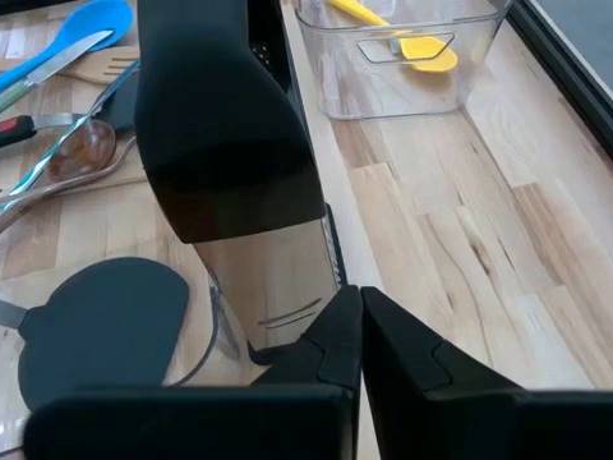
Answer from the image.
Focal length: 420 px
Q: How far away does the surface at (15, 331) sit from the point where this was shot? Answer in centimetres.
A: 33.1 cm
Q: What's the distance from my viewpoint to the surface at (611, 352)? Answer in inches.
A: 10.9 in
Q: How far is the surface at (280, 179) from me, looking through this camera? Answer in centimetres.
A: 13.3 cm
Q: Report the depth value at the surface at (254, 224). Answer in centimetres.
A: 14.9 cm
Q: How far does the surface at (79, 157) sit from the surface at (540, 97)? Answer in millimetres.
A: 438 mm
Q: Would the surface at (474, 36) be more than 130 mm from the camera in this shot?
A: yes
